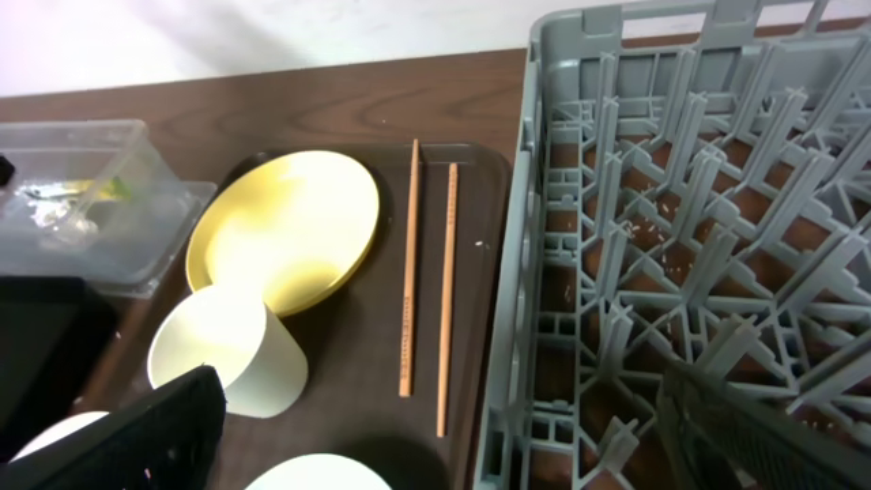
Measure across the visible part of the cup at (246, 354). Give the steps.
True size ~ 9.9 cm
Opposite edges: (161, 326), (306, 374)
Size in pixels = sqrt((306 - 161)**2 + (374 - 326)**2) = 153 px
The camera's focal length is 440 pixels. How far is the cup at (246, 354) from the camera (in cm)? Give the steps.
Depth = focal length * true size / size in pixels = 440 * 9.9 / 153 = 28.5 cm
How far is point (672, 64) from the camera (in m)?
0.37
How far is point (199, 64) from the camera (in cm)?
62.3
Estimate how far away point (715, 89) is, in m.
0.38
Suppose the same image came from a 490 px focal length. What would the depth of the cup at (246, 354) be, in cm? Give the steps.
Depth = focal length * true size / size in pixels = 490 * 9.9 / 153 = 31.7 cm
